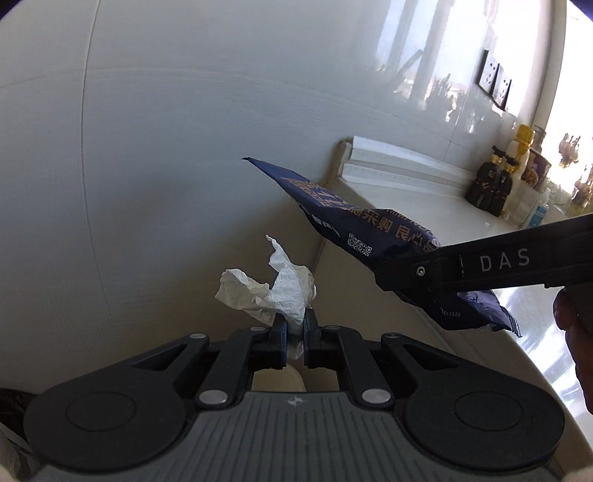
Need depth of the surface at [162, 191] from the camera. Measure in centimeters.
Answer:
It's roughly 25.0 centimeters from the lens.
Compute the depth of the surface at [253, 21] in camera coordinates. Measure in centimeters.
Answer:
About 18.2 centimeters.
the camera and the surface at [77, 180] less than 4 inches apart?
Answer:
No
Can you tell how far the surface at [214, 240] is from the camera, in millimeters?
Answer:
Roughly 312 millimeters.
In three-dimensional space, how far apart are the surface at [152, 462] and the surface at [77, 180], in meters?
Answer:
Roughly 0.270 meters.
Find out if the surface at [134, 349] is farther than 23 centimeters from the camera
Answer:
Yes
